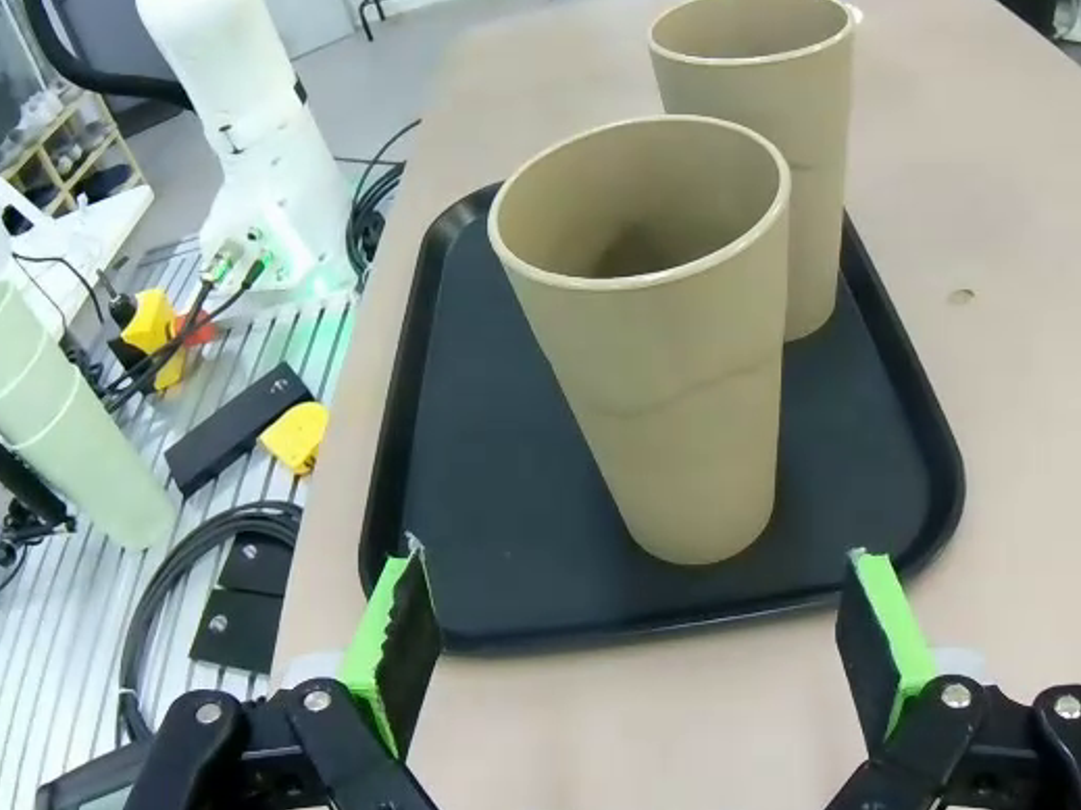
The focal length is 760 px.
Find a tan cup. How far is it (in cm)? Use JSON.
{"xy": [640, 238], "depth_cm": 26.5}
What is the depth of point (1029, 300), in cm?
36.6
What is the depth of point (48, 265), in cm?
81.6
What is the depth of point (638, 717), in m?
0.26
